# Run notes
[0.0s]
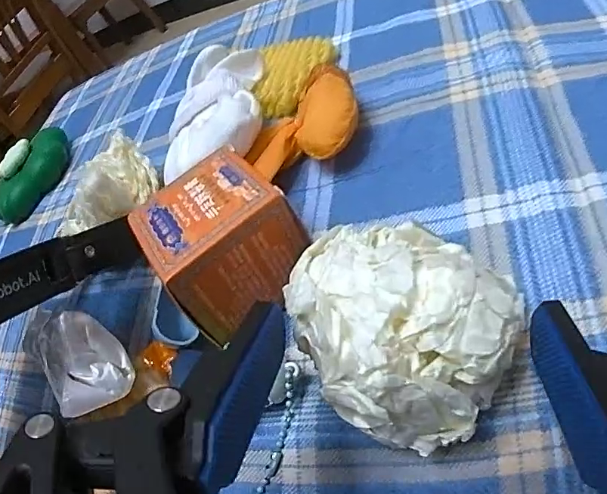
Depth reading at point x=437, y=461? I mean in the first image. 0.119 meters.
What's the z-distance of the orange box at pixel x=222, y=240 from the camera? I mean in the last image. 0.140 meters.
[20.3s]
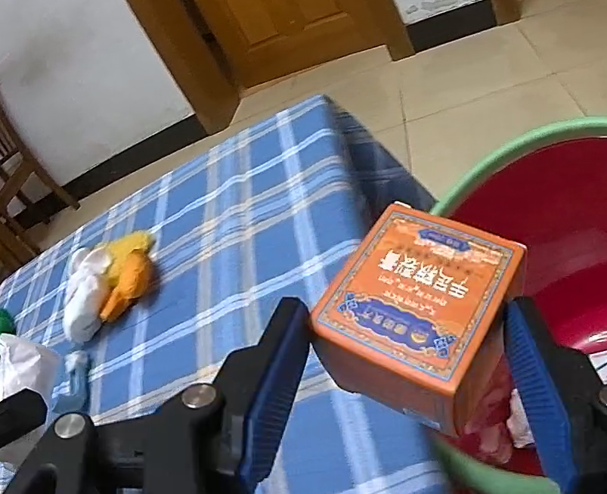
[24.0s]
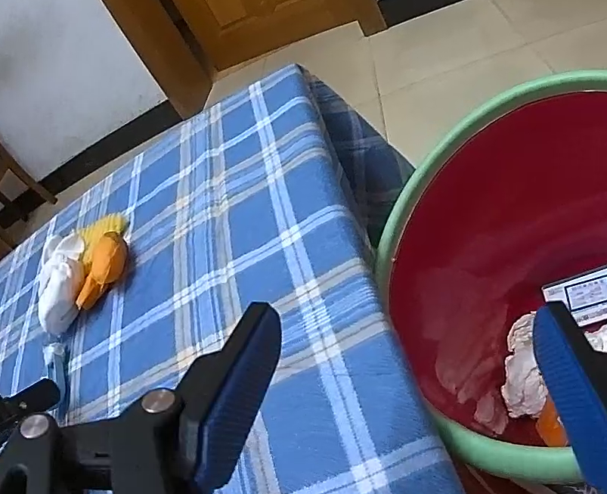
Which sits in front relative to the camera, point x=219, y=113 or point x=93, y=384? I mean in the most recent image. Point x=93, y=384.
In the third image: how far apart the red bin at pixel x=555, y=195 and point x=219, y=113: 0.326 meters.
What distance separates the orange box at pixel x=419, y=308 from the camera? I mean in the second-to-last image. 0.113 meters.
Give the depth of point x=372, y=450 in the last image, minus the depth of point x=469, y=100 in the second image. -1.131 meters.
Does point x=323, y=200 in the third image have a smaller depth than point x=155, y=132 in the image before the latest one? Yes.
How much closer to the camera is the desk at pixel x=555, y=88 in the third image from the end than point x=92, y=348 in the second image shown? 0.197 meters.
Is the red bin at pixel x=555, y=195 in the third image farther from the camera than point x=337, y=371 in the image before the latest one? Yes.
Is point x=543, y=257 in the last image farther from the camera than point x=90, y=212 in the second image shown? No.
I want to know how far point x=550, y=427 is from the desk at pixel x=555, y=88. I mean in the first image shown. 0.140 meters.
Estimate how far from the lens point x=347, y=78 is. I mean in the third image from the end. 0.198 meters.
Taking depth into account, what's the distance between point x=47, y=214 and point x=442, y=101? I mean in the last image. 2.098 meters.
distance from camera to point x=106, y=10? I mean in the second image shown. 1.661 meters.
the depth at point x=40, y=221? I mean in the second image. 2.572 meters.
